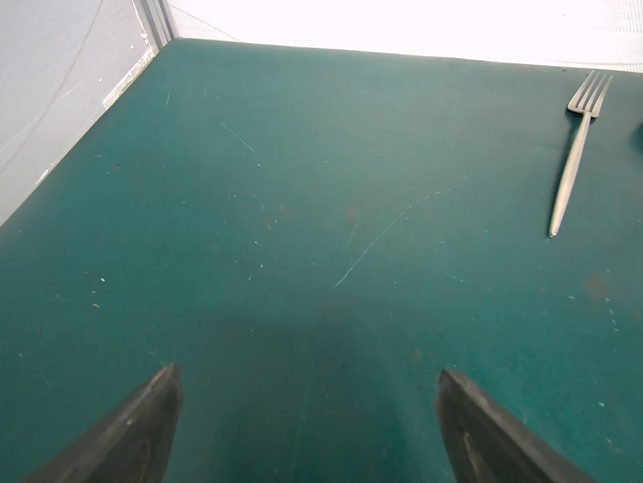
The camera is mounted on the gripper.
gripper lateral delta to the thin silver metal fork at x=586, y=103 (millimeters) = 288 right
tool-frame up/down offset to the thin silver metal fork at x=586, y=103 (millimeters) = 76 up
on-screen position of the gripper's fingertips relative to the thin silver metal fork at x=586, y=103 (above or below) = below
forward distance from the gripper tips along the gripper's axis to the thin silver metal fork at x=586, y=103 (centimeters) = 24.7
